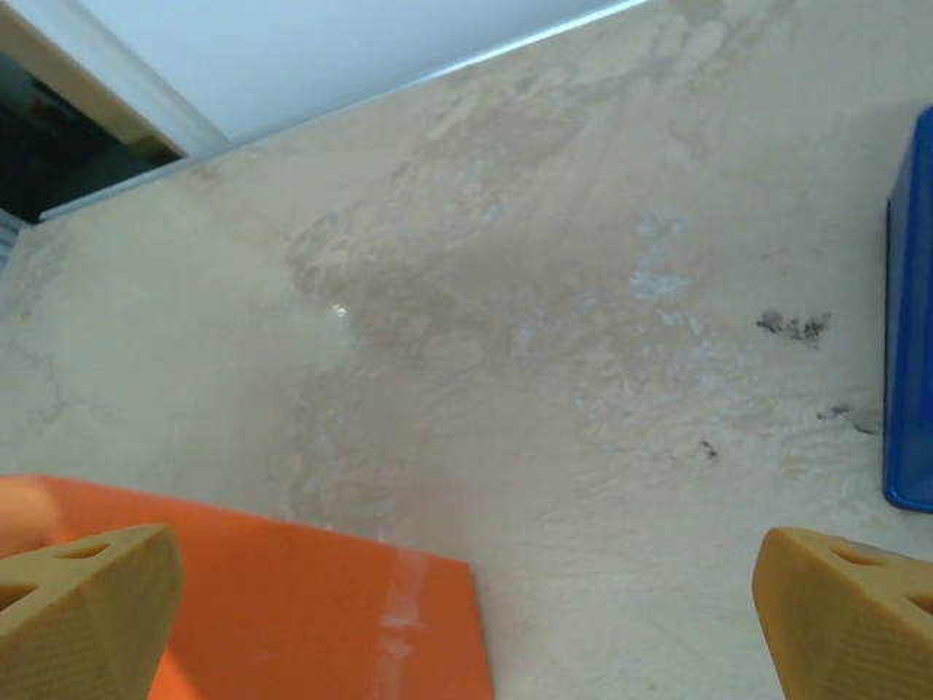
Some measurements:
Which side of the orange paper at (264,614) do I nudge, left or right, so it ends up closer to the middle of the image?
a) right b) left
b
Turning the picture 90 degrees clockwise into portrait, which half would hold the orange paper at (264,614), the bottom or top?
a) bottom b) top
b
